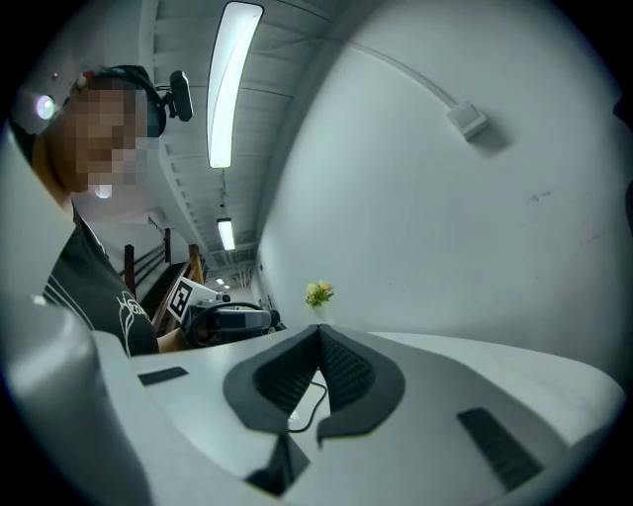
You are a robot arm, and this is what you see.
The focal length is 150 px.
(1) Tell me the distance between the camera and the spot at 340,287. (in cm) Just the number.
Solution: 90.3
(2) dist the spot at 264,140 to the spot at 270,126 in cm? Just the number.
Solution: 18.2
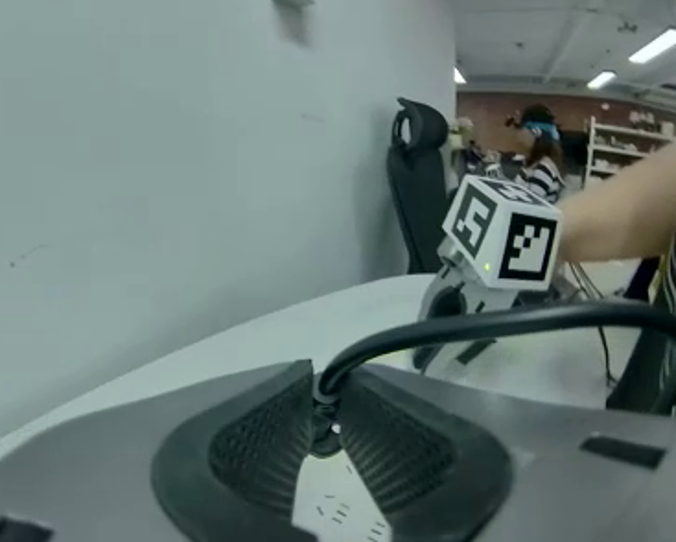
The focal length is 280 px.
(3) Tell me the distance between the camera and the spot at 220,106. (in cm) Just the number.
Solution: 34.2
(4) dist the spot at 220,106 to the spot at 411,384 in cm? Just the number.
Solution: 42.4
